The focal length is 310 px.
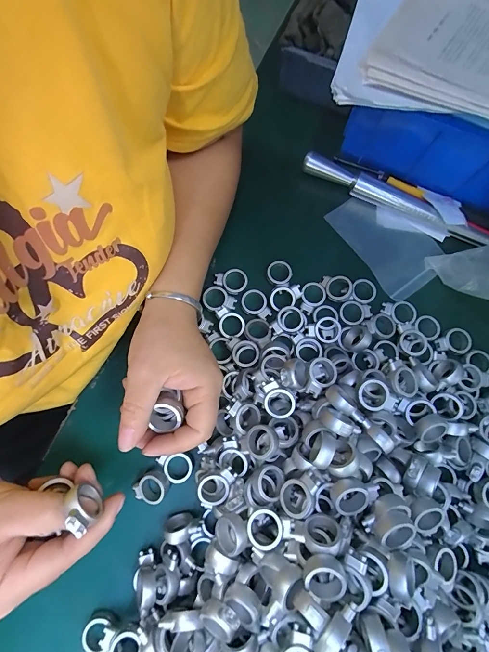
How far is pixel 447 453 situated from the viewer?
0.850 feet

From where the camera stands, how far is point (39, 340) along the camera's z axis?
0.201m

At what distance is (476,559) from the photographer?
0.269 m

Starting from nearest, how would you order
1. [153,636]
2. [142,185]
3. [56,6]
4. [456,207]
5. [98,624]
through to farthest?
[56,6]
[142,185]
[153,636]
[98,624]
[456,207]

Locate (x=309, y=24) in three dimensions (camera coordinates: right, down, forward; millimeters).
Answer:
(72, -334, 343)

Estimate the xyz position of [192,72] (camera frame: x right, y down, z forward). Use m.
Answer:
(-0.031, -0.153, 0.187)

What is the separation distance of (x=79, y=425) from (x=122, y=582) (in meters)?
0.140

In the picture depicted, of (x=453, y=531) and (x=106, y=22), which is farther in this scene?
(x=453, y=531)

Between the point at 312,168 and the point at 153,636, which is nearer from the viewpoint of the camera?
the point at 153,636

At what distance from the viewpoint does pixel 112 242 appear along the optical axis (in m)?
0.193

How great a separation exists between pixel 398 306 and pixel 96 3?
12.17 inches

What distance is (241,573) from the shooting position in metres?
0.226

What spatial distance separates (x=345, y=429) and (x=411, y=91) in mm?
280

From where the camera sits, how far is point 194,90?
198mm

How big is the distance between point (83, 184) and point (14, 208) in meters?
0.036

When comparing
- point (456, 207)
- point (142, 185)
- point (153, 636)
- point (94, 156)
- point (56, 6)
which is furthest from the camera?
point (456, 207)

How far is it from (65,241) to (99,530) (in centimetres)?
18.2

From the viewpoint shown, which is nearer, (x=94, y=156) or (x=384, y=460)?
(x=94, y=156)

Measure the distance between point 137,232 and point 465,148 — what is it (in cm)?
31.1

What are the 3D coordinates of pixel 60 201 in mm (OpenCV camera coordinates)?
(-95, -64, 159)

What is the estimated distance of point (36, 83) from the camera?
0.414ft

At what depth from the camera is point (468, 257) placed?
31.6 cm

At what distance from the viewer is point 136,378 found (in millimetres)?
208
